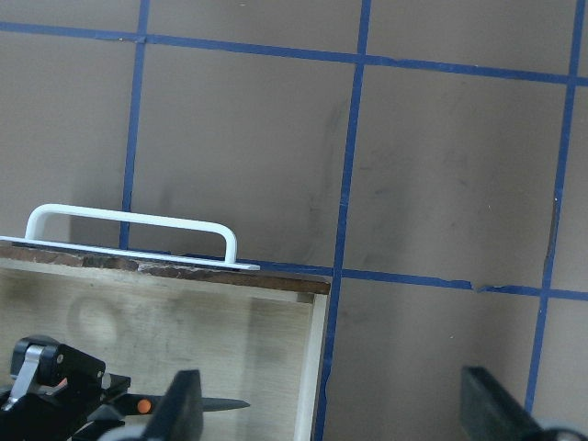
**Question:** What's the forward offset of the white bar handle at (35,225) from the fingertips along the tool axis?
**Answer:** 18.4 centimetres

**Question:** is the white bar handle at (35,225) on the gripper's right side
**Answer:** no

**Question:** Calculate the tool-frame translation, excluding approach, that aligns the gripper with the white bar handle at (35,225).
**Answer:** left: 22.1 centimetres and up: 3.8 centimetres

